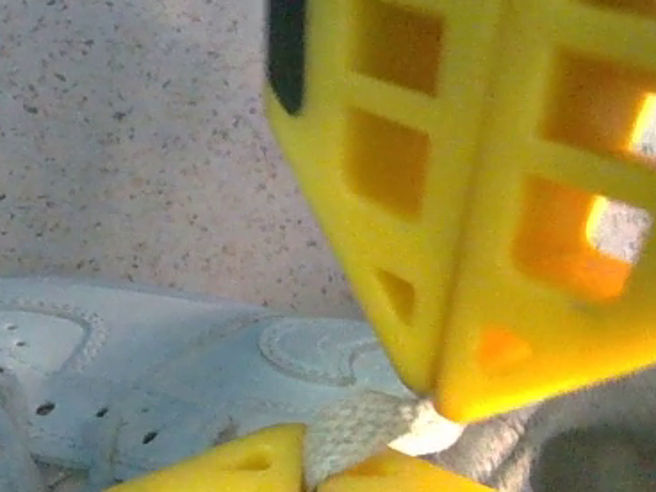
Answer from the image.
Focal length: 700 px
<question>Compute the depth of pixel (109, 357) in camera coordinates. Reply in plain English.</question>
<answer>From the viewpoint of this photo, pixel (109, 357) is 15.7 centimetres away.</answer>
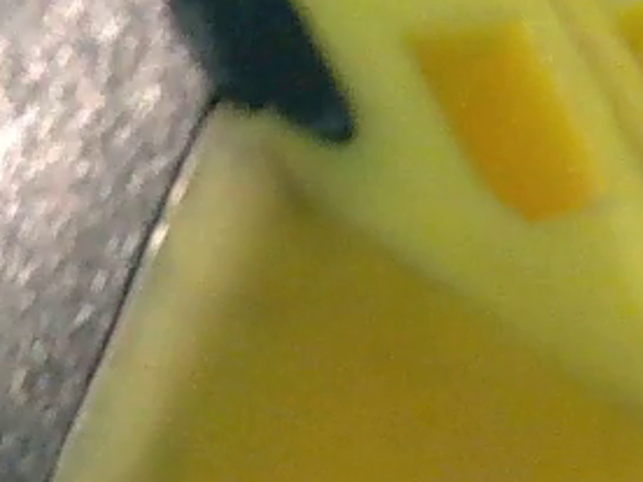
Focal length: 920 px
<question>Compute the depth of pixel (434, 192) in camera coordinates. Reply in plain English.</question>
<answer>From the viewpoint of this photo, pixel (434, 192) is 3.8 centimetres away.</answer>
